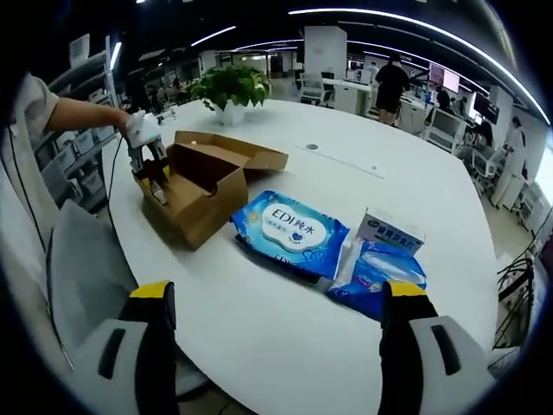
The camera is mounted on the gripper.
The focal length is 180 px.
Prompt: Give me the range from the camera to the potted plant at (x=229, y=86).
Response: Approximately 633 mm

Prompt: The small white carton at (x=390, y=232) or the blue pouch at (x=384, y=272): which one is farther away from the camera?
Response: The small white carton

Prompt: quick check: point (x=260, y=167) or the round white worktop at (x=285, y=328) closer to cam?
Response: The round white worktop at (x=285, y=328)

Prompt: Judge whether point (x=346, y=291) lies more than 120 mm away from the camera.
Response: Yes

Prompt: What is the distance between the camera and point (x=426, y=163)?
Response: Approximately 515 mm

